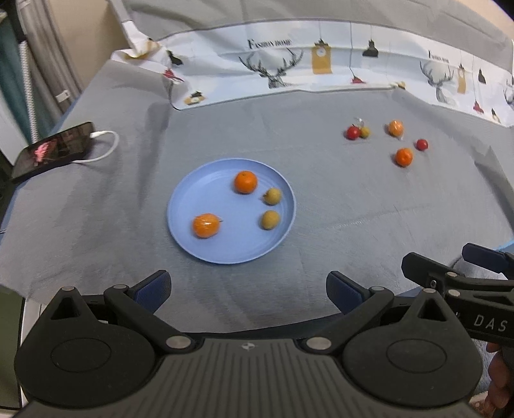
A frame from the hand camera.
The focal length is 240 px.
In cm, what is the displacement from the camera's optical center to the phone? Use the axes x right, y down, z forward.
(-29.4, -9.6, 25.6)
